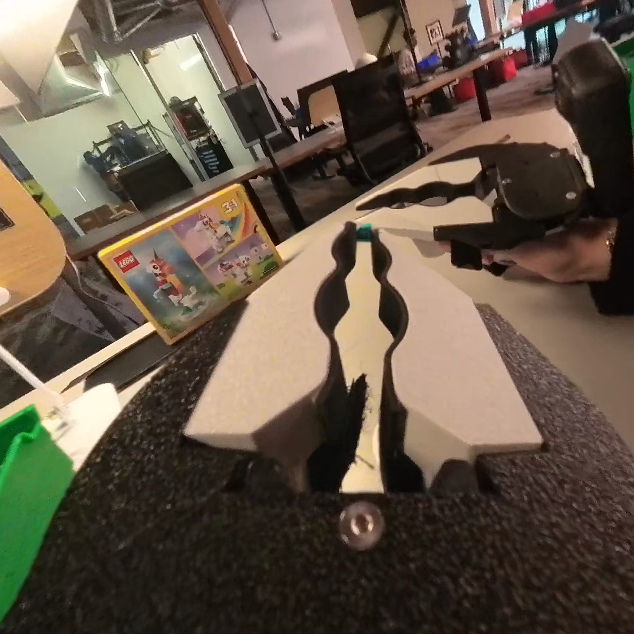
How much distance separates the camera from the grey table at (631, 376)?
About 206 mm
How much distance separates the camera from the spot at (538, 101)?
About 3422 mm
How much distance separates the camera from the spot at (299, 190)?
About 4517 mm
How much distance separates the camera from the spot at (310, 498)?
About 57 mm
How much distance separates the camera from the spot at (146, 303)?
About 488 mm
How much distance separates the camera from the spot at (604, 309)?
About 243 mm
